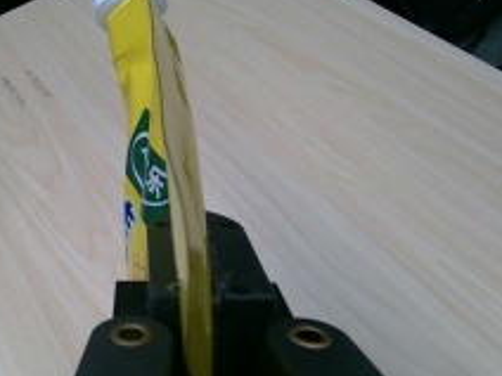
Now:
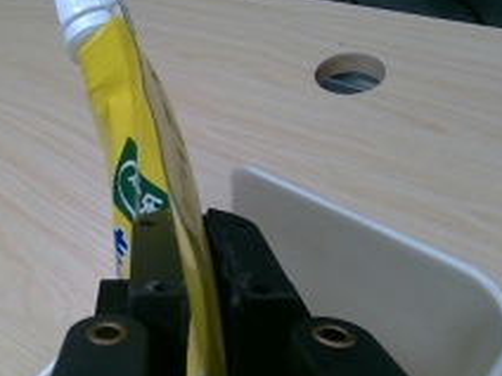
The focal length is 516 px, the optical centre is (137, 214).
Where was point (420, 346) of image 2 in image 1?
out of view
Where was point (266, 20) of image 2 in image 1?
out of view
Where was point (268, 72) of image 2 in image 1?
out of view
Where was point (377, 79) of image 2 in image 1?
out of view
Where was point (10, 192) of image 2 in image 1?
hidden
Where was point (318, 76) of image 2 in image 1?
out of view
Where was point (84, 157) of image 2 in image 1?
[282, 242]
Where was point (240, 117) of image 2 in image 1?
[478, 260]
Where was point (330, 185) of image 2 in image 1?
out of view
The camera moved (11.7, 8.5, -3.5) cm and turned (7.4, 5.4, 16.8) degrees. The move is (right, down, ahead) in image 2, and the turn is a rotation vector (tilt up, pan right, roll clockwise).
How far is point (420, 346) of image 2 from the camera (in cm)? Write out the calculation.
Match in image 1: out of view, so can't triangulate
Estimated depth ~ 21.0 cm
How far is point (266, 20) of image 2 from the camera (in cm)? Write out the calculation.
Match in image 1: out of view, so can't triangulate
Estimated depth ~ 44.9 cm
